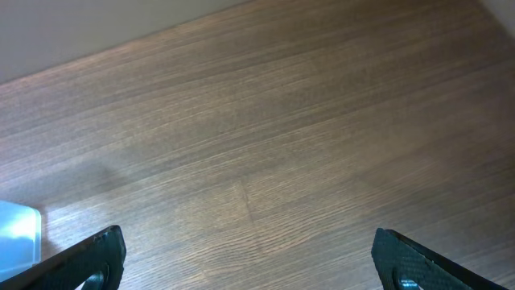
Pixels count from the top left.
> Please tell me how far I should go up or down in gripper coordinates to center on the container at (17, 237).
Shift 15.4cm down.
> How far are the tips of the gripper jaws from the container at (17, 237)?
Something like 35.7cm.
